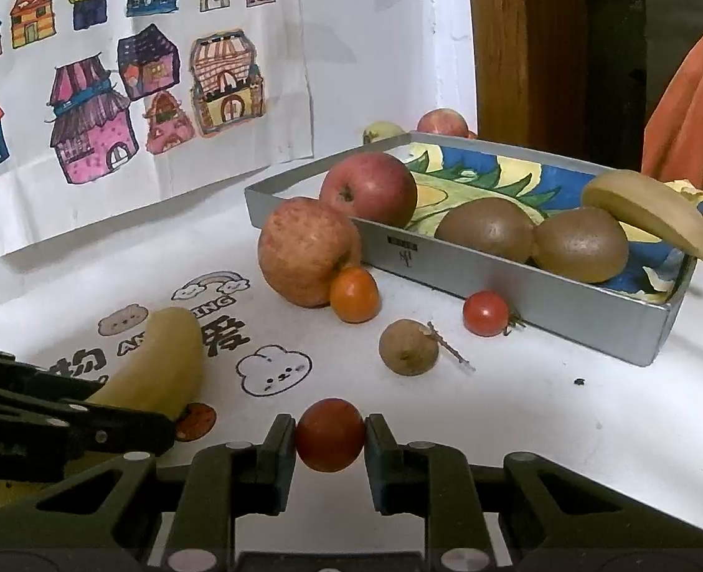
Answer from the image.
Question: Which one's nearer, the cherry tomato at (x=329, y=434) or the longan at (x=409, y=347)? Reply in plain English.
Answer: The cherry tomato at (x=329, y=434) and the longan at (x=409, y=347) differ in depth, and the closer of them is the cherry tomato.

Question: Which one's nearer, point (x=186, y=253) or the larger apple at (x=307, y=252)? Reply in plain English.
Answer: Point (x=186, y=253) and the larger apple at (x=307, y=252) differ in depth, and the closer of them is the larger apple at (x=307, y=252).

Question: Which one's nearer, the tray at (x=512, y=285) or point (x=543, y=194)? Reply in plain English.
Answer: The tray at (x=512, y=285) and point (x=543, y=194) differ in depth, and the closer of them is the tray at (x=512, y=285).

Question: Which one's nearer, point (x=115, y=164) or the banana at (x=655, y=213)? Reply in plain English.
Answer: Point (x=115, y=164) and the banana at (x=655, y=213) differ in depth, and the closer of them is the banana at (x=655, y=213).

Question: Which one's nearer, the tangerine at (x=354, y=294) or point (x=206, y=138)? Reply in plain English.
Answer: The tangerine at (x=354, y=294) and point (x=206, y=138) differ in depth, and the closer of them is the tangerine at (x=354, y=294).

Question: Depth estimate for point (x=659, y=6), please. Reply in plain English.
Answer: The range from the camera to point (x=659, y=6) is 48.0 cm.

